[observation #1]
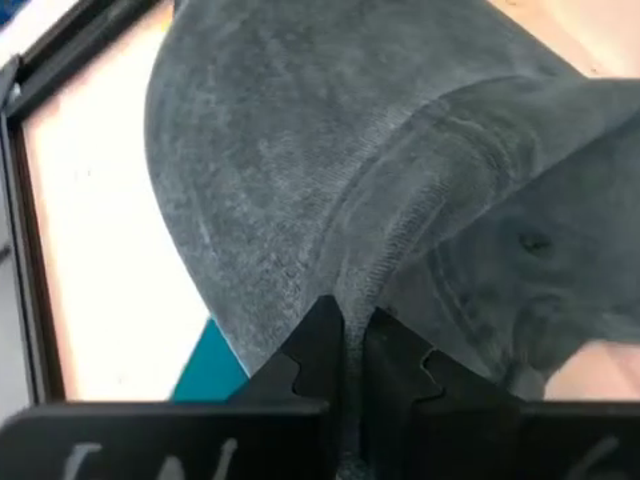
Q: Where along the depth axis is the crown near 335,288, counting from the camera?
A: About 10.8 cm.
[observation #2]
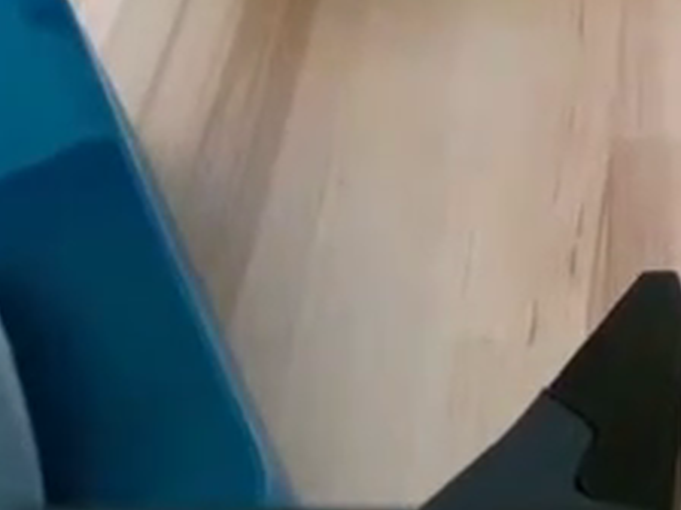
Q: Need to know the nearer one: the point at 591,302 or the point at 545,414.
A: The point at 545,414.
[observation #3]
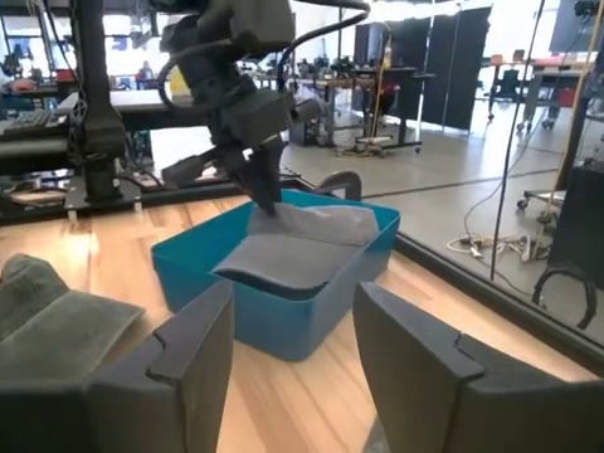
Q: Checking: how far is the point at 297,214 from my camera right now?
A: About 44.5 cm.
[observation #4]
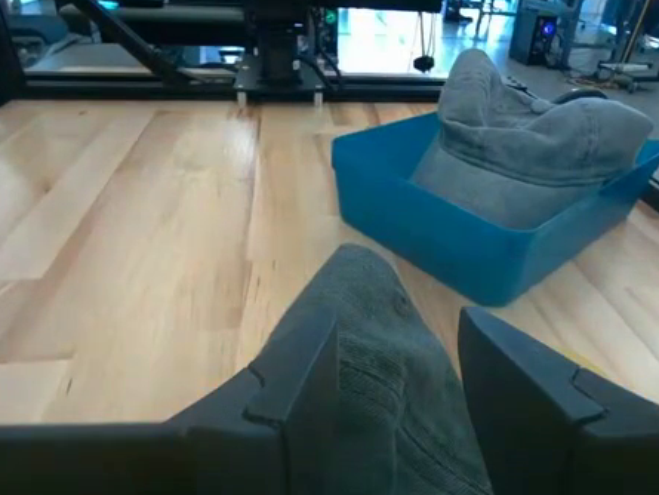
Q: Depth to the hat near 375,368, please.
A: About 11.4 cm.
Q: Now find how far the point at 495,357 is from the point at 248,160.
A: About 46.5 cm.
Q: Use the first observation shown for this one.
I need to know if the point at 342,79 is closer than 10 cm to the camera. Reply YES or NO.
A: NO.
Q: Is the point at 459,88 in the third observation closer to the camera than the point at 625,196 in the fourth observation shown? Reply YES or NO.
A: NO.
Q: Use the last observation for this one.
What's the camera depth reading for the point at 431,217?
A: About 32.5 cm.
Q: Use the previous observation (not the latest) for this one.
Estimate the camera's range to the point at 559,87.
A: About 327.3 cm.
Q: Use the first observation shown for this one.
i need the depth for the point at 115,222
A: About 40.1 cm.
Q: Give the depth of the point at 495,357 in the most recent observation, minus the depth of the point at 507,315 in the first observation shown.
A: -13.0 cm.
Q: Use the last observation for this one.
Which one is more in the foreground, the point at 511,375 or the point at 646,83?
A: The point at 511,375.
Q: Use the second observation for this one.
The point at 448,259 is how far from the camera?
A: About 31.5 cm.
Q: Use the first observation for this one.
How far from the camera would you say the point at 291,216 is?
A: About 13.1 cm.
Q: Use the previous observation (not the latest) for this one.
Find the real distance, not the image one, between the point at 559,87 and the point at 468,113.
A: About 190.1 cm.
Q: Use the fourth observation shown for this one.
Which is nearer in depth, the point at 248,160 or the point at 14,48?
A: The point at 248,160.
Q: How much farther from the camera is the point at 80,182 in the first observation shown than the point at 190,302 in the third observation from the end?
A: 17.3 cm.
